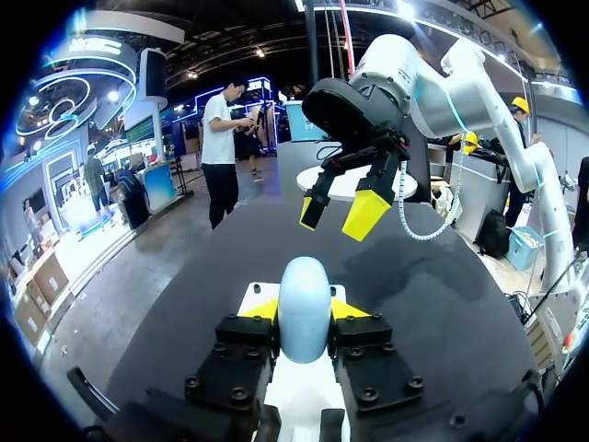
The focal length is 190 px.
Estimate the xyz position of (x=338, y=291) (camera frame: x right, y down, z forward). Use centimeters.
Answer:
(5.4, 10.2, 28.6)

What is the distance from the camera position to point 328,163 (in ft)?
0.811

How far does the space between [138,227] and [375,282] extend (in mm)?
3010

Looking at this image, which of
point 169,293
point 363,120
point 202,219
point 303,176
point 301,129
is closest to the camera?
point 363,120

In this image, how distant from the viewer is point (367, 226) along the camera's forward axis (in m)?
0.148

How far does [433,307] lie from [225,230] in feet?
1.670

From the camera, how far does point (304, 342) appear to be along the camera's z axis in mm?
78

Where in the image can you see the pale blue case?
(304, 286)

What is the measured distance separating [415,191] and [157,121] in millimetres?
3870

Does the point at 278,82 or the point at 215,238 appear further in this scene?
the point at 278,82

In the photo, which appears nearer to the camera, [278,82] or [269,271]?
[269,271]

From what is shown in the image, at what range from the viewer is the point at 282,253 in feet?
1.308

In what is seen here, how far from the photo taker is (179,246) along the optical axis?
1748 millimetres

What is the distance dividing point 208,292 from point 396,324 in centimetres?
30.8

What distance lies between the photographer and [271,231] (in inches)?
19.09

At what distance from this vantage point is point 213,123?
1241 millimetres

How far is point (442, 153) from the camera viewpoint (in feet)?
6.324

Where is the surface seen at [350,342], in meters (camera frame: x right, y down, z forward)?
(0.019, 0.047, 0.067)
